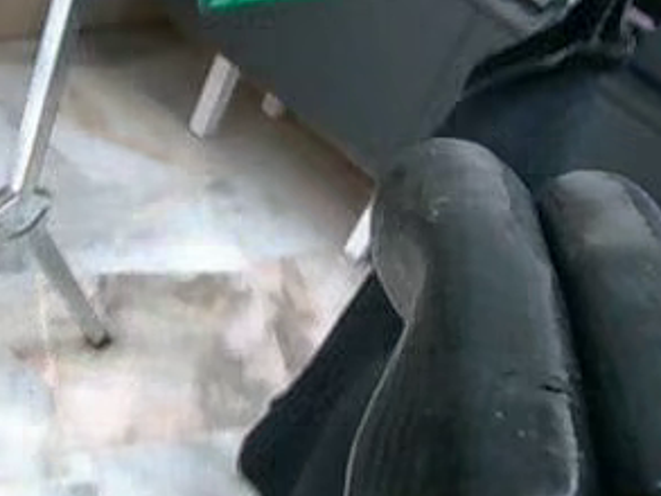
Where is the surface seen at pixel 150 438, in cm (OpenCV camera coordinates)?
(-21.1, 22.5, 111.0)

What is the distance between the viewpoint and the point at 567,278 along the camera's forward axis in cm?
7.1

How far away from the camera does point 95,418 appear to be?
3.613 feet

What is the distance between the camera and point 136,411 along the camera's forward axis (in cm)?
113.3

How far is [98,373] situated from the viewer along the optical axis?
1156 millimetres

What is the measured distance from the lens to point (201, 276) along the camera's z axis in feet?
4.516

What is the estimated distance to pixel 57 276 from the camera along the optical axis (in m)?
1.021

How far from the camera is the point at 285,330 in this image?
135.9cm

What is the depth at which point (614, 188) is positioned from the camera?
3.51 inches

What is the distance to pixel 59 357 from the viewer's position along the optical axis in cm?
115.1
